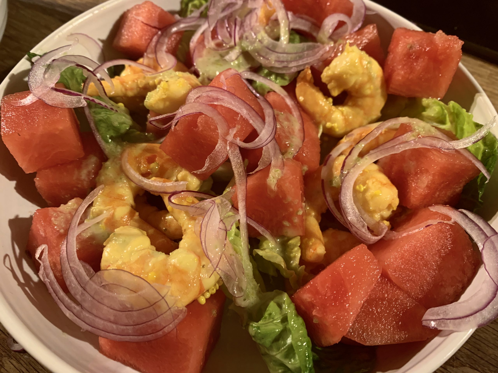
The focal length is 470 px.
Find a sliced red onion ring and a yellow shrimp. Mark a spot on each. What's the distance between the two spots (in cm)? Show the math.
Sliced red onion ring: at (107, 295), depth ≈ 16.9 cm
Yellow shrimp: at (163, 265), depth ≈ 16.9 cm
Gap in the image plane ≈ 2.3 cm
Depth gap = 16.9 − 16.9 = 0.0 cm
Total distance = √(gap in the image plane² + depth gap²) = √(2.3² + 0.0²) = 2.3 cm
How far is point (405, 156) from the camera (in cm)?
19.3
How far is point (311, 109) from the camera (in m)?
0.212
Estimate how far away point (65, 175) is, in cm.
19.2
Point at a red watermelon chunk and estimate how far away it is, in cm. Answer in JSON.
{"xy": [205, 129], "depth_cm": 18.5}
